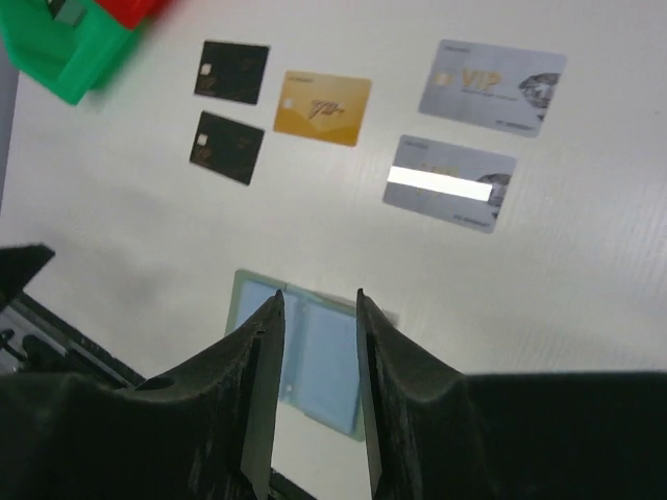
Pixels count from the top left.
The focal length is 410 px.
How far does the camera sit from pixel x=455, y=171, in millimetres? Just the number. 292
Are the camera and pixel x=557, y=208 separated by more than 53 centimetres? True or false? False
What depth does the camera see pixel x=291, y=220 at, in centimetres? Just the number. 35.9
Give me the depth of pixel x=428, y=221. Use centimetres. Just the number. 30.2
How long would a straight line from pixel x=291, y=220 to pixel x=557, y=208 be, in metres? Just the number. 0.206
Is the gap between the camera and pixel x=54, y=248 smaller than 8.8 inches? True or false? False
